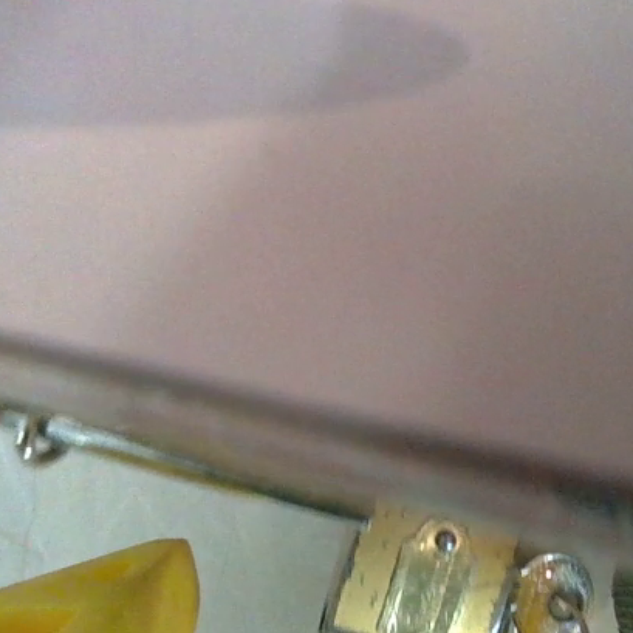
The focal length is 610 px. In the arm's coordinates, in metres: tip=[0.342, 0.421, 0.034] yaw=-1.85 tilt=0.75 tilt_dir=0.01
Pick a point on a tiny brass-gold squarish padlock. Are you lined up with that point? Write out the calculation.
Tiny brass-gold squarish padlock: at (412, 602)
Spot straight below the gripper: (431, 559)
Gap right in the image ≈ -0.004 m
Gap up in the image ≈ -0.007 m
Image right, in the arm's axes = (cos(yaw), sin(yaw)) = (cos(-1.85), sin(-1.85)) = (-0.276, -0.961)
Image up, in the arm's axes = (-sin(yaw), cos(yaw)) = (0.961, -0.276)
Move = gap right * image right + gap up * image up = -0.004 * (-0.276, -0.961) + (-0.007) * (0.961, -0.276) = (-0.006, 0.006) m
New position = tip + move = (0.342, 0.421) + (-0.006, 0.006) = (0.336, 0.427) m
Distance to move = sqrt((-0.006)^2 + 0.006^2) = 0.008 m
Lined up (within 0.02 m)? 0.008 < 0.02, so yes
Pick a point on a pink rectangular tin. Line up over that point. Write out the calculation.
Pink rectangular tin: at (452, 198)
Spot straight below the gripper: (431, 559)
Gap right in the image ≈ 0.006 m
Gap up in the image ≈ 0.068 m
Image right, in the arm's axes = (cos(yaw), sin(yaw)) = (cos(-1.85), sin(-1.85)) = (-0.276, -0.961)
Image up, in the arm's axes = (-sin(yaw), cos(yaw)) = (0.961, -0.276)
Move = gap right * image right + gap up * image up = 0.006 * (-0.276, -0.961) + 0.068 * (0.961, -0.276) = (0.064, -0.025) m
New position = tip + move = (0.342, 0.421) + (0.064, -0.025) = (0.406, 0.396) m
Distance to move = sqrt(0.064^2 + (-0.025)^2) = 0.069 m
Lined up to begin with (within 0.02 m)? 0.069 >= 0.02, so no
